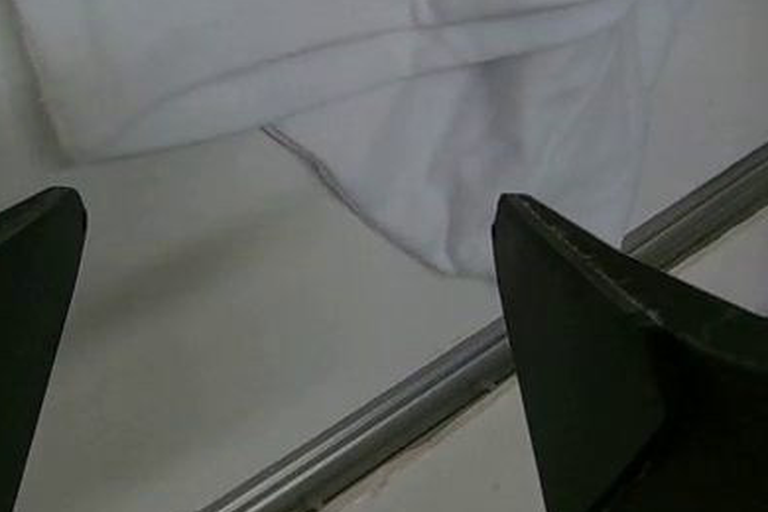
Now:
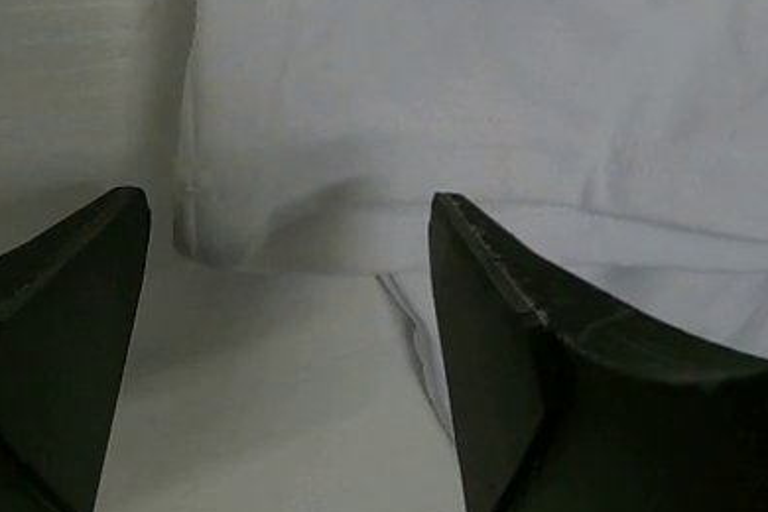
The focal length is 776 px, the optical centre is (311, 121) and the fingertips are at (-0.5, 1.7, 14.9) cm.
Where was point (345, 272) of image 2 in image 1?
[225, 133]
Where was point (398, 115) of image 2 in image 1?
[214, 0]
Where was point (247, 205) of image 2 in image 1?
[104, 104]
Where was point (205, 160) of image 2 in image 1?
[54, 80]
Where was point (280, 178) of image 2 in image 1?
[126, 76]
